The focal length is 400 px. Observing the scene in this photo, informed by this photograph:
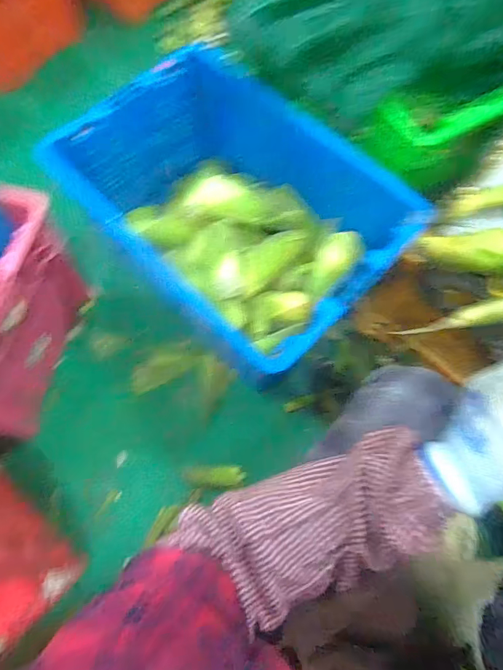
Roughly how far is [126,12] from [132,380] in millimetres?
1285

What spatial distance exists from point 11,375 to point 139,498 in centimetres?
34.4

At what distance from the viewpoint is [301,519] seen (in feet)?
1.095

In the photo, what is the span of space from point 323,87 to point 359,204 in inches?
9.65

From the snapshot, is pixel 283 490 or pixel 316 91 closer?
pixel 283 490

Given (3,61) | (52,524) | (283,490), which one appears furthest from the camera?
(3,61)

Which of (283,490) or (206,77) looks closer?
(283,490)

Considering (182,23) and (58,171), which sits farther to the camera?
(182,23)

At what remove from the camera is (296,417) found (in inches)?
35.55

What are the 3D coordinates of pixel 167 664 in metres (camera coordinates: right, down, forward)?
(-0.038, 0.150, 0.183)

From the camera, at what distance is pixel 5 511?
73.6 centimetres

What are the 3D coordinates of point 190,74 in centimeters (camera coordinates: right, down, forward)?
(-12.4, -53.0, 81.8)

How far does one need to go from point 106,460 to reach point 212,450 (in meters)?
0.216

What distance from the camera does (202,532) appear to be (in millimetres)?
331

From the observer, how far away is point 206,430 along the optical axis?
85.7 centimetres

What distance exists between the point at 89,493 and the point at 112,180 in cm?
65.0

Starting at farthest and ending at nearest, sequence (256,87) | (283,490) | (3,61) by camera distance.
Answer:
(3,61), (256,87), (283,490)

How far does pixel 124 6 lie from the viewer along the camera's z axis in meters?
1.340

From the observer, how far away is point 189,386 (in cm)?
87.3

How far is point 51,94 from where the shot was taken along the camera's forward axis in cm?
123.9

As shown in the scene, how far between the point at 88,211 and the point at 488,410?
2.703 feet

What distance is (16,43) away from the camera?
1.128m

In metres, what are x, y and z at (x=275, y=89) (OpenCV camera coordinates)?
(0.051, -0.518, 0.850)
